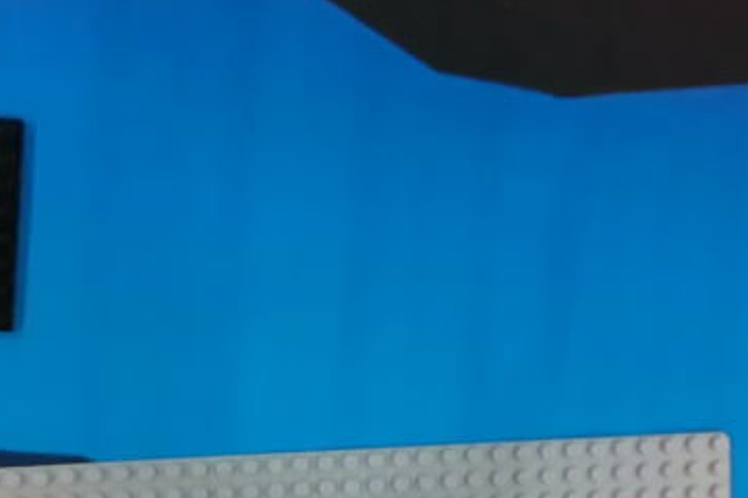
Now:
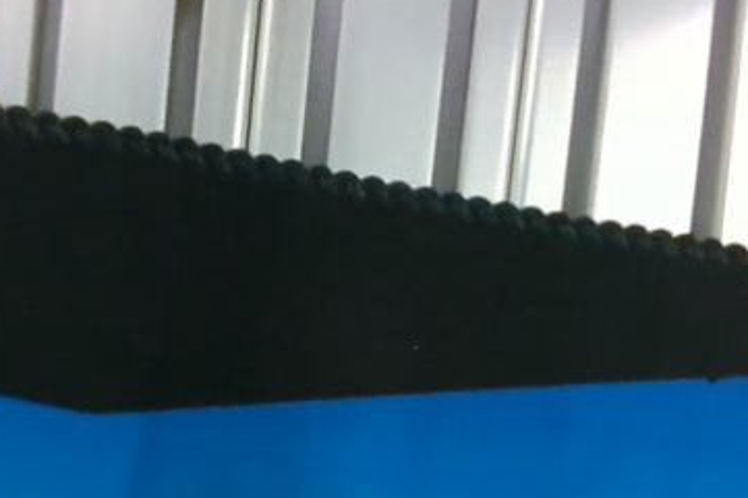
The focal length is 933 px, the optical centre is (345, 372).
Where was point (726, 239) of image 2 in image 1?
out of view
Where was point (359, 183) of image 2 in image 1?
out of view
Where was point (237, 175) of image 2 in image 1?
out of view
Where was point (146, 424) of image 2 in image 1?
[616, 107]
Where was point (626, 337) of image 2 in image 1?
out of view
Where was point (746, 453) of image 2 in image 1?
out of view
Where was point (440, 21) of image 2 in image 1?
out of view
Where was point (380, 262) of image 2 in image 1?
out of view
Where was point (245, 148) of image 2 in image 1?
out of view
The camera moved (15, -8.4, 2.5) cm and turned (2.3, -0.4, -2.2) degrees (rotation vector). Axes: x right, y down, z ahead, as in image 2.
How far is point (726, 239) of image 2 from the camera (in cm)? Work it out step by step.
In image 1: out of view, so can't triangulate
Depth ≈ 28.7 cm
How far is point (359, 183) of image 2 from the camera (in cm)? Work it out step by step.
In image 1: out of view, so can't triangulate
Depth ≈ 27.8 cm
